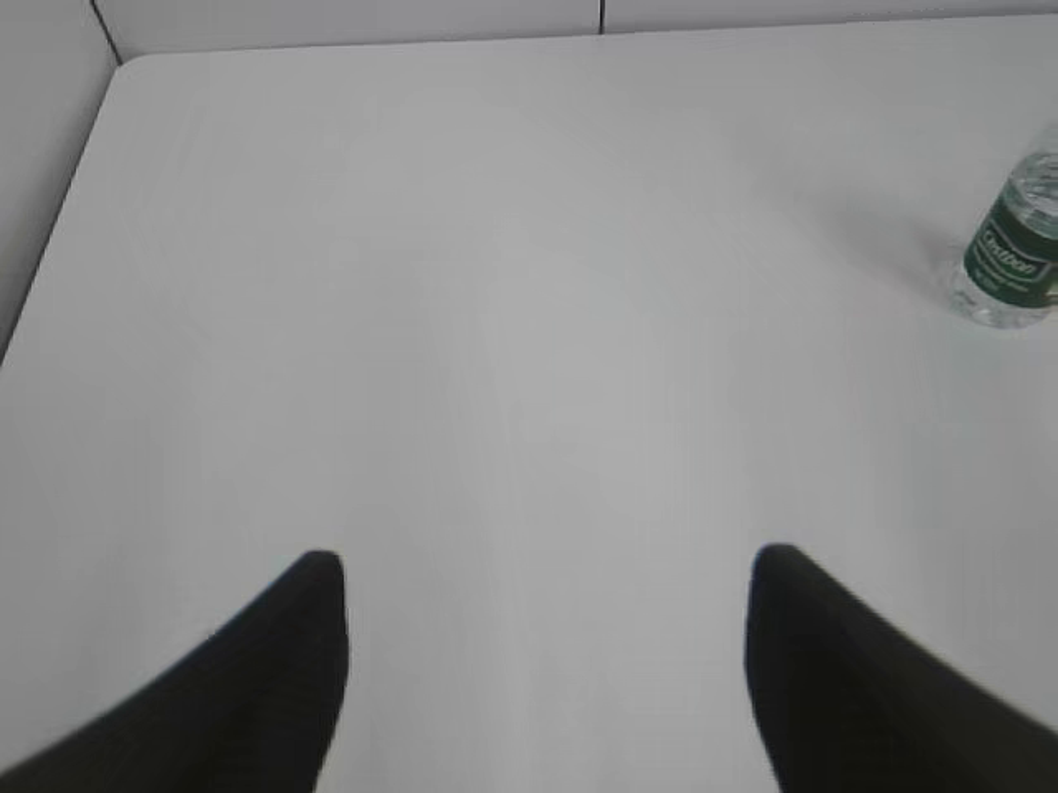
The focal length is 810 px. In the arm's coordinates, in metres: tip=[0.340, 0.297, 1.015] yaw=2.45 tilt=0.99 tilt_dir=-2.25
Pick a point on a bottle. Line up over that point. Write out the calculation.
Bottle: pixel (1004, 280)
Where the gripper would land: below the picture
Gap right in the picture ~ 0.259 m
Gap up in the picture ~ 0.273 m
Picture right, in the arm's axes = (cos(yaw), sin(yaw)) = (cos(2.45), sin(2.45)) = (-0.770, 0.638)
Picture up, in the arm's axes = (-sin(yaw), cos(yaw)) = (-0.638, -0.770)
Move = gap right * picture right + gap up * picture up = 0.259 * (-0.770, 0.638) + 0.273 * (-0.638, -0.770) = (-0.374, -0.045) m
Goal = tip + move = (0.340, 0.297) + (-0.374, -0.045) = (-0.034, 0.252) m
Length of the move = sqrt((-0.374)**2 + (-0.045)**2) = 0.377 m
Lined up before the move (within 0.02 m)? 0.377 >= 0.02, so no
